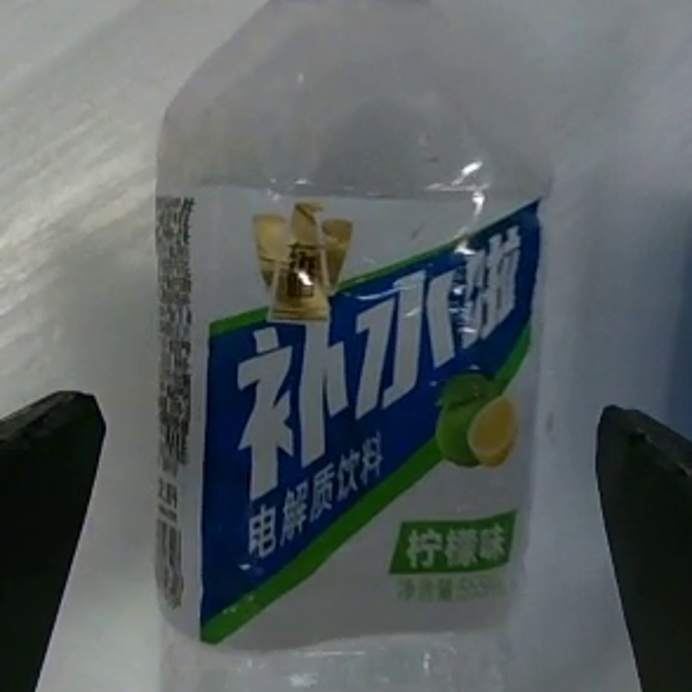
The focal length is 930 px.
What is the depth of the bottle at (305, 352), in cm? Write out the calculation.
Physical size ≈ 5.9 cm
Opposite edges: (163, 352), (532, 354)
Size in the image = √((532 − 163)² + (354 − 352)²) = 369 px
Depth = focal length × physical size / size in the image = 930 × 5.9 / 369 = 14.9 cm
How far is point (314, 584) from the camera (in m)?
0.142
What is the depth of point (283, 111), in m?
0.185
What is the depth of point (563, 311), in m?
0.211
